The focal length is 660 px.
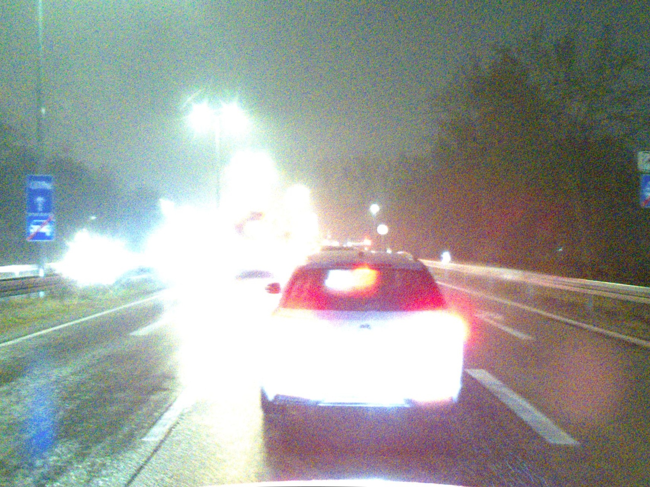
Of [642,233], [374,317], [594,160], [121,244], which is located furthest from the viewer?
[121,244]

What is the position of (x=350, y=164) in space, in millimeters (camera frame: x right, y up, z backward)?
(205, 599, -5258)

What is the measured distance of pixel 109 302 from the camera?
56.7 ft

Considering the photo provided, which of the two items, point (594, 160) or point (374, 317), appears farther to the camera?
point (594, 160)

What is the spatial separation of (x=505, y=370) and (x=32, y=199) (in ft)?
39.3

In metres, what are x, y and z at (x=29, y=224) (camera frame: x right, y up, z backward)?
(-7.05, 0.44, -15.46)

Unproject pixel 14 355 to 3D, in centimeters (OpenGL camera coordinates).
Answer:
(-430, -148, -900)

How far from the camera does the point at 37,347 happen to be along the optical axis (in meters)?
9.81

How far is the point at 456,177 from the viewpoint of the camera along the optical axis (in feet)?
121

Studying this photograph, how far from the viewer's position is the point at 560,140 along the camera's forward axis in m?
24.1

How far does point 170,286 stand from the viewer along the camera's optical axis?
78.8 feet

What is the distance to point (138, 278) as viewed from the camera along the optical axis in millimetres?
25402

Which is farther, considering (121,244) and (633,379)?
(121,244)

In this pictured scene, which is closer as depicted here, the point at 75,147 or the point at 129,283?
the point at 75,147

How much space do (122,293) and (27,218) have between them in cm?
503

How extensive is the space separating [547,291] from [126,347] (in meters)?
14.1

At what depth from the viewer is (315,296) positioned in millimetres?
5135

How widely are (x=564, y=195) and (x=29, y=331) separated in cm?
1913

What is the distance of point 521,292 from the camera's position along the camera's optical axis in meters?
21.6

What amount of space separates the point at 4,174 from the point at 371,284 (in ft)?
42.0

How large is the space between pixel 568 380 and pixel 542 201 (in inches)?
811

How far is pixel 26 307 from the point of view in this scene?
13.8m

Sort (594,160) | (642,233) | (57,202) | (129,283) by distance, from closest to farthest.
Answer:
(57,202), (129,283), (594,160), (642,233)
